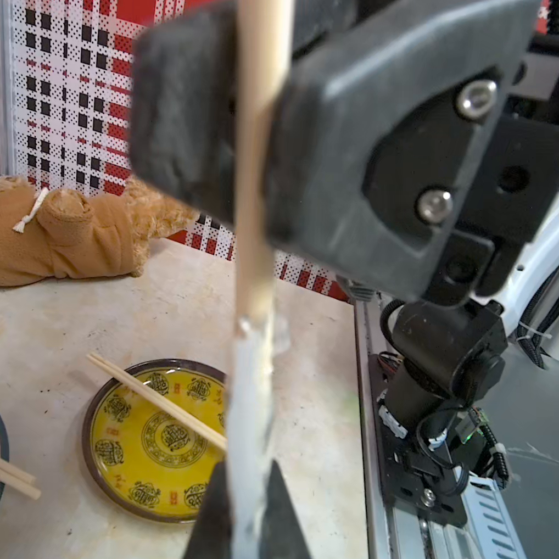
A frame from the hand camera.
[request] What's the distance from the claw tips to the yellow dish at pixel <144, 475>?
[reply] 22.2 cm
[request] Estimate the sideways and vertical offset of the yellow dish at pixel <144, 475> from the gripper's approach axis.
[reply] 7.5 cm to the left, 16.9 cm down
